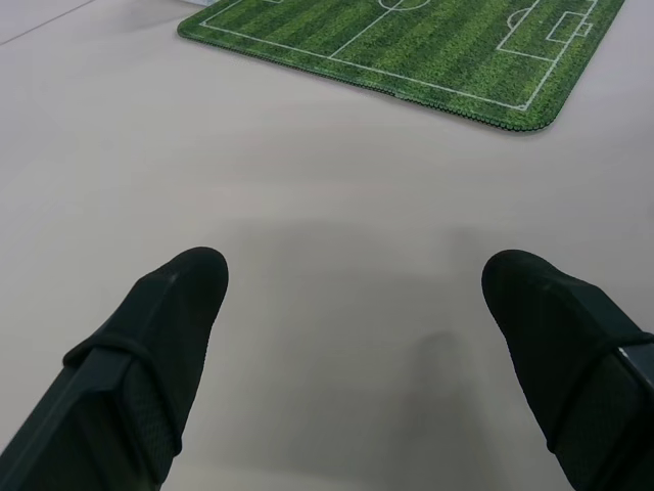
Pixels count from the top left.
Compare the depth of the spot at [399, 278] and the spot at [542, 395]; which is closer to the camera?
the spot at [542, 395]

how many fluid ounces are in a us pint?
16 fluid ounces

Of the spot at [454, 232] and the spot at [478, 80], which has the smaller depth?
the spot at [454, 232]

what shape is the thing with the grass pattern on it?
rectangular with rounded corners

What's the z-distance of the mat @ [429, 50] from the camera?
229 millimeters

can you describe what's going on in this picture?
two dark gripper fingers reach in from the bottom corners over a plain, pale surface. near the top there's a green mat printed to look like a soccer field with white lines. the area between the fingers is empty apart from some soft shadows.

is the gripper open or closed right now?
it's open

